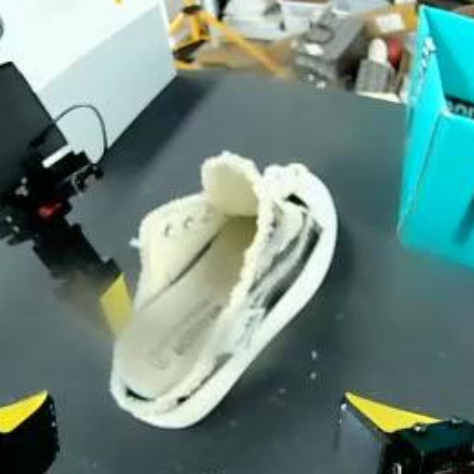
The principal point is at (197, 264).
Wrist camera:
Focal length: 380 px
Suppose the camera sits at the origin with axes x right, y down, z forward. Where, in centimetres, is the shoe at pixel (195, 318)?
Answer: (-0.2, 4.0, 29.5)
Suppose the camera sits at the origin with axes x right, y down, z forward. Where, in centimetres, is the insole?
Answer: (-3.0, 6.0, 28.6)
